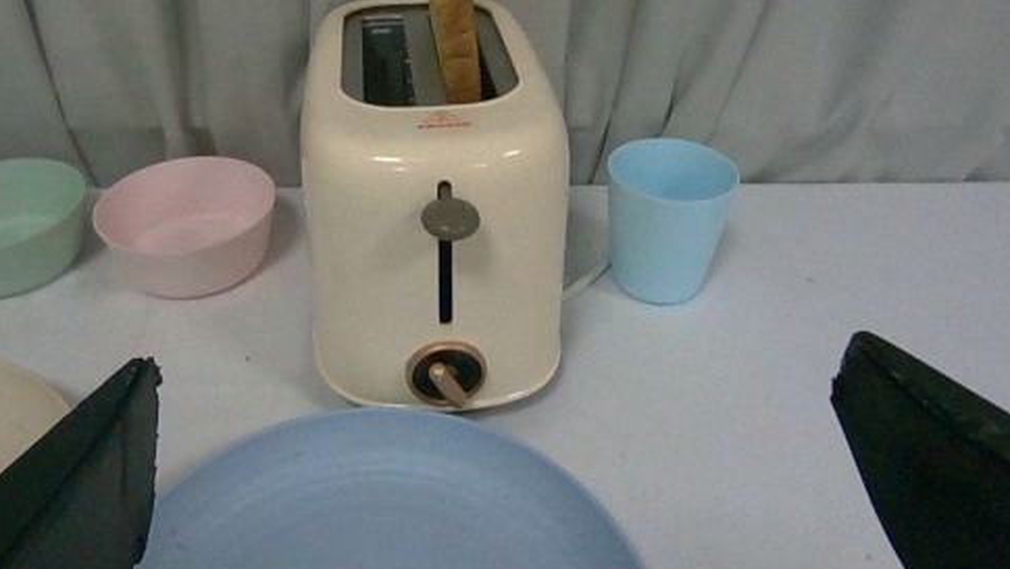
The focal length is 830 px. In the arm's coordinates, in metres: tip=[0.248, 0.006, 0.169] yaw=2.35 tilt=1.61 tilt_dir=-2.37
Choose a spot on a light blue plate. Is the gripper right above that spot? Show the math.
Light blue plate: pixel (386, 553)
Going straight down, the gripper lands: below the image
Offset right in the image ≈ -0.019 m
Offset up in the image ≈ 0.164 m
Image right, in the arm's axes = (cos(yaw), sin(yaw)) = (cos(2.35), sin(2.35)) = (-0.703, 0.711)
Image up, in the arm's axes = (-sin(yaw), cos(yaw)) = (-0.711, -0.703)
Move = offset right × image right + offset up × image up = -0.019 × (-0.703, 0.711) + 0.164 × (-0.711, -0.703) = (-0.103, -0.129) m
Target = tip + move = (0.248, 0.006) + (-0.103, -0.129) = (0.145, -0.123) m
Length of the move = √((-0.103)² + (-0.129)²) = 0.165 m
Lined up (within 0.02 m)? 0.165 ≥ 0.02, so no
